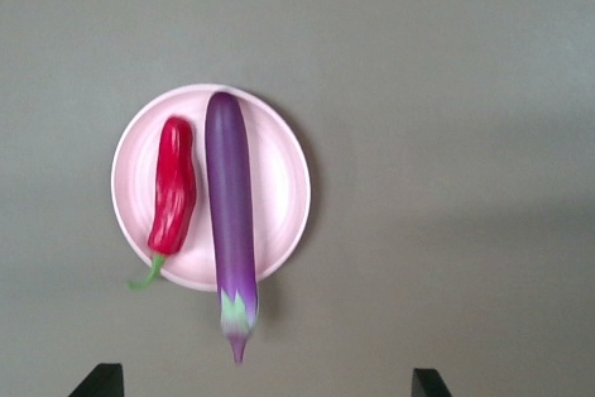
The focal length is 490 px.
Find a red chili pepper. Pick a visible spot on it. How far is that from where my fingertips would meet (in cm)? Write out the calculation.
Where the fingertips would meet: at (268, 396), depth ≈ 16.4 cm
Red chili pepper: at (176, 183), depth ≈ 45.6 cm
Ahead = object depth − fingertip depth = 45.6 − 16.4 = 29.2 cm
Right of the fingertips ≈ -10.5 cm
Down from the fingertips ≈ -8.8 cm
Total distance = √(ahead² + right² + down²) = √(29.2² + (-10.5)² + (-8.8)²) = 32.3 cm
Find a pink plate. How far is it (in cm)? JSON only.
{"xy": [279, 175], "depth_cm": 47.6}
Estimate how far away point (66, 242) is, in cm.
52.5
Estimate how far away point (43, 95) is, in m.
0.498
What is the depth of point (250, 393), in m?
0.531
